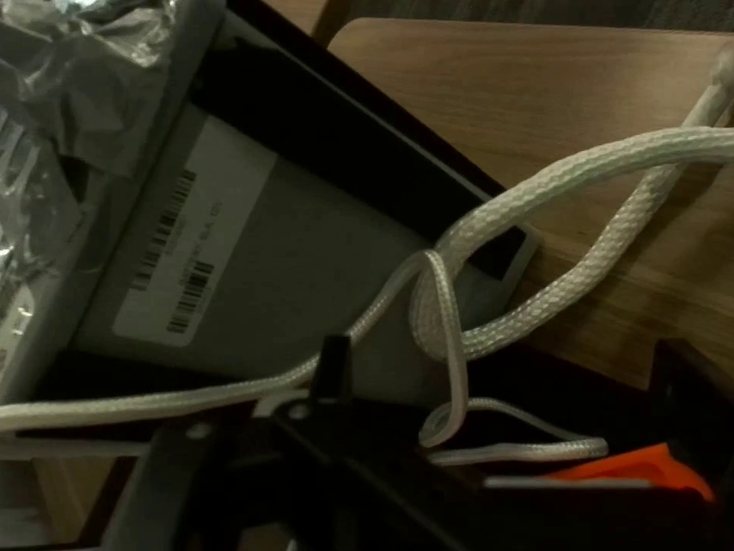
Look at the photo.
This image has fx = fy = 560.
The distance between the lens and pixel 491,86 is 34.9 cm.
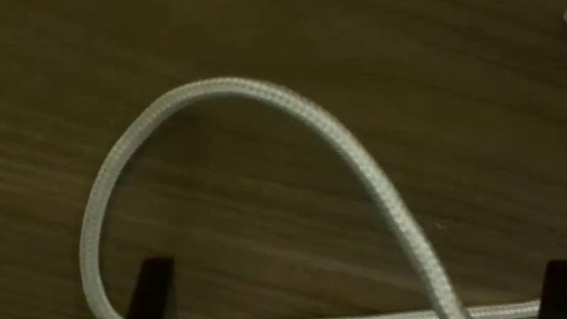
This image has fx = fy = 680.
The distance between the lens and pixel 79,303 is 24.7 cm.
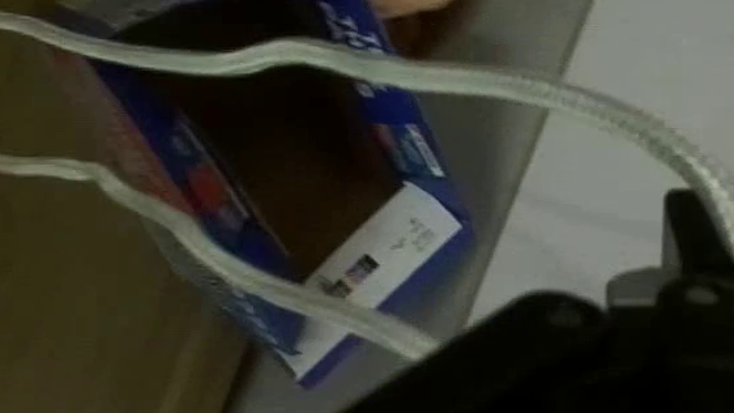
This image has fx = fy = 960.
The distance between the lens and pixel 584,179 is 67.2 cm.
